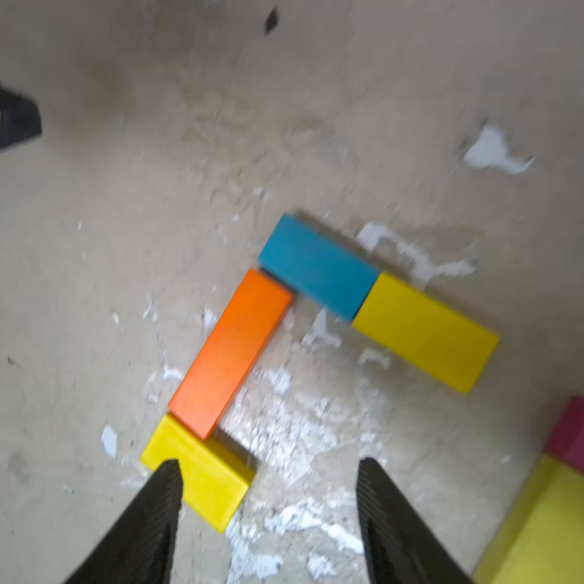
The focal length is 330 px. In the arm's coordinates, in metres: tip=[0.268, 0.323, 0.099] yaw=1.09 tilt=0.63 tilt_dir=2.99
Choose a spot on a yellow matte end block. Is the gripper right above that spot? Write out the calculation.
Yellow matte end block: pixel (424, 330)
Going straight down, the gripper lands at: (303, 409)
Error right in the picture ≈ 0.061 m
Error up in the picture ≈ 0.041 m
Picture right, in the arm's axes = (cos(yaw), sin(yaw)) = (cos(1.09), sin(1.09)) = (0.462, 0.887)
Picture up, in the arm's axes = (-sin(yaw), cos(yaw)) = (-0.887, 0.462)
Move = error right * picture right + error up * picture up = 0.061 * (0.462, 0.887) + 0.041 * (-0.887, 0.462) = (-0.008, 0.073) m
Target = tip + move = (0.268, 0.323) + (-0.008, 0.073) = (0.260, 0.396) m
Length of the move = sqrt((-0.008)^2 + 0.073^2) = 0.073 m
Lined up (within 0.02 m)? 0.073 >= 0.02, so no
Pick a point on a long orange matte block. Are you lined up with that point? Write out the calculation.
Long orange matte block: pixel (230, 354)
Going straight down, the gripper lands at: (303, 409)
Error right in the picture ≈ -0.039 m
Error up in the picture ≈ 0.028 m
Picture right, in the arm's axes = (cos(yaw), sin(yaw)) = (cos(1.09), sin(1.09)) = (0.462, 0.887)
Picture up, in the arm's axes = (-sin(yaw), cos(yaw)) = (-0.887, 0.462)
Move = error right * picture right + error up * picture up = -0.039 * (0.462, 0.887) + 0.028 * (-0.887, 0.462) = (-0.043, -0.022) m
Target = tip + move = (0.268, 0.323) + (-0.043, -0.022) = (0.225, 0.301) m
Length of the move = sqrt((-0.043)^2 + (-0.022)^2) = 0.048 m
Lined up (within 0.02 m)? 0.048 >= 0.02, so no
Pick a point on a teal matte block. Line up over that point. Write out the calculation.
Teal matte block: pixel (319, 267)
Going straight down, the gripper lands at: (303, 409)
Error right in the picture ≈ 0.011 m
Error up in the picture ≈ 0.072 m
Picture right, in the arm's axes = (cos(yaw), sin(yaw)) = (cos(1.09), sin(1.09)) = (0.462, 0.887)
Picture up, in the arm's axes = (-sin(yaw), cos(yaw)) = (-0.887, 0.462)
Move = error right * picture right + error up * picture up = 0.011 * (0.462, 0.887) + 0.072 * (-0.887, 0.462) = (-0.059, 0.043) m
Target = tip + move = (0.268, 0.323) + (-0.059, 0.043) = (0.209, 0.366) m
Length of the move = sqrt((-0.059)^2 + 0.043^2) = 0.073 m
Lined up to begin with (within 0.02 m)? 0.073 >= 0.02, so no
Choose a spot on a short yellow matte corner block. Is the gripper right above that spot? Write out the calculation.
Short yellow matte corner block: pixel (200, 470)
Going straight down, the gripper lands at: (303, 409)
Error right in the picture ≈ -0.055 m
Error up in the picture ≈ -0.031 m
Picture right, in the arm's axes = (cos(yaw), sin(yaw)) = (cos(1.09), sin(1.09)) = (0.462, 0.887)
Picture up, in the arm's axes = (-sin(yaw), cos(yaw)) = (-0.887, 0.462)
Move = error right * picture right + error up * picture up = -0.055 * (0.462, 0.887) + (-0.031) * (-0.887, 0.462) = (0.002, -0.063) m
Target = tip + move = (0.268, 0.323) + (0.002, -0.063) = (0.270, 0.260) m
Length of the move = sqrt(0.002^2 + (-0.063)^2) = 0.063 m
Lined up (within 0.02 m)? 0.063 >= 0.02, so no
